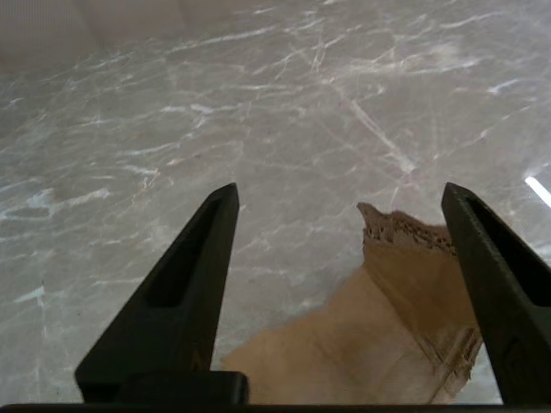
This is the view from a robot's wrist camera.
Question: Which one is deeper in the image, the surface at (14, 159) or the surface at (294, 223)?
Answer: The surface at (14, 159).

Question: Distance of the surface at (14, 159) relative to the surface at (451, 100)? Report lengths in cm.
Answer: 32.2 centimetres.

Question: Find out if the surface at (479, 54) is farther than 20 centimetres from the camera
Answer: Yes.

Question: Estimate how far the surface at (294, 223) lies from the surface at (479, 54) in the physical scene. Report lengths in cm.
Answer: 23.0 centimetres.

Question: Which is further off, the surface at (414, 334) or the surface at (451, 100)?
Answer: The surface at (451, 100).

Question: 10 centimetres: is the surface at (336, 124) farther than that from the camera?
Answer: Yes.

